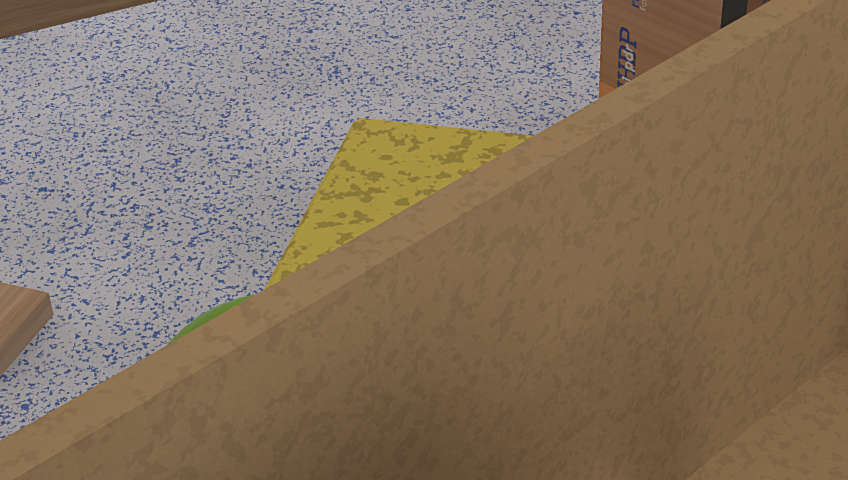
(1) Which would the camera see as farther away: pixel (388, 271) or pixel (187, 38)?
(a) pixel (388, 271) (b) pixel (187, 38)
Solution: (b) pixel (187, 38)
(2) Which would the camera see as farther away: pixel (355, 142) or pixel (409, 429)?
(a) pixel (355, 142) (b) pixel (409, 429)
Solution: (a) pixel (355, 142)
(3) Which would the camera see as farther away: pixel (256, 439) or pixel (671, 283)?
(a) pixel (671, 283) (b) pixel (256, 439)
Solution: (a) pixel (671, 283)
